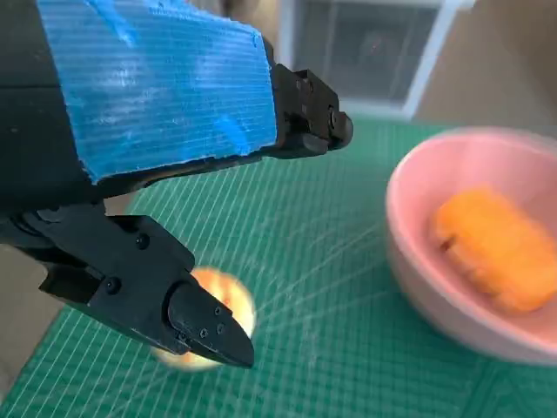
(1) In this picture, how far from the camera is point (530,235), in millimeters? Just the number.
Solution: 268
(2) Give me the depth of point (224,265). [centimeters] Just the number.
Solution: 31.5
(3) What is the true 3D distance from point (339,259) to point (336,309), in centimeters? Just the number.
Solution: 5.0
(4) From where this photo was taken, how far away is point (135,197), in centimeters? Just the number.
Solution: 36.2
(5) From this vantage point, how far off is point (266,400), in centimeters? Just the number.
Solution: 24.7
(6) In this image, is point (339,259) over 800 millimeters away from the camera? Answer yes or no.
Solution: no
